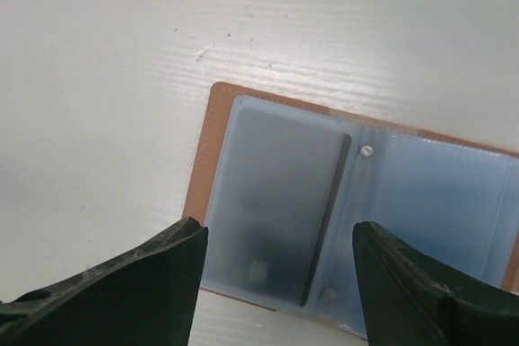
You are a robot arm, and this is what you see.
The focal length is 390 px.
The gripper's remaining advance to be level with the card holder located at (320,171) is 4 centimeters.
The sideways correction needed to align the end effector with the card holder located at (320,171) is 2 centimeters right.
